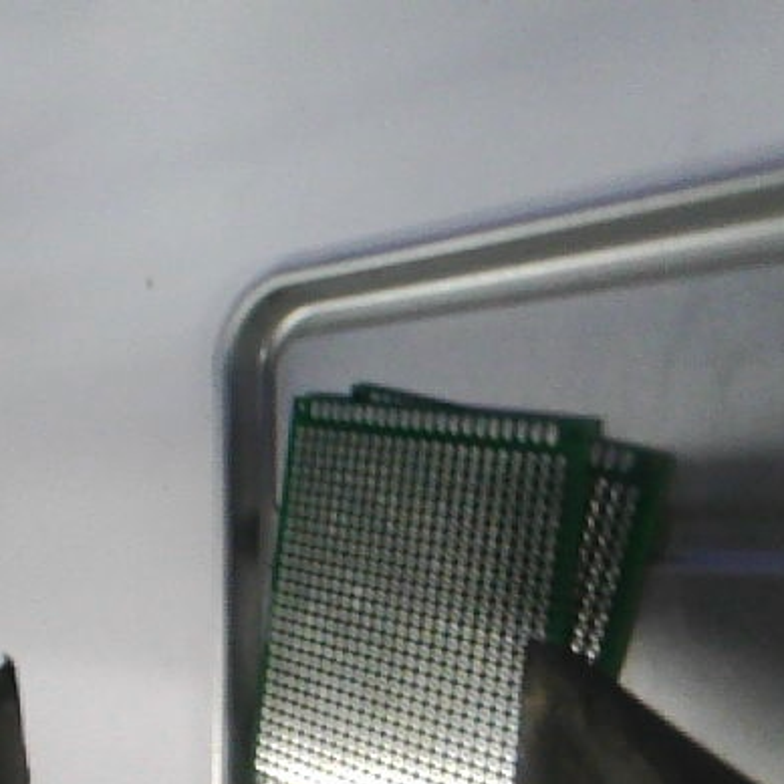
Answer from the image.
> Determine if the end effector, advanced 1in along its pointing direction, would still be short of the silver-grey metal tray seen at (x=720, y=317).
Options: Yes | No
Yes
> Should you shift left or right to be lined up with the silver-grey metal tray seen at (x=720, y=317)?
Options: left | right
right
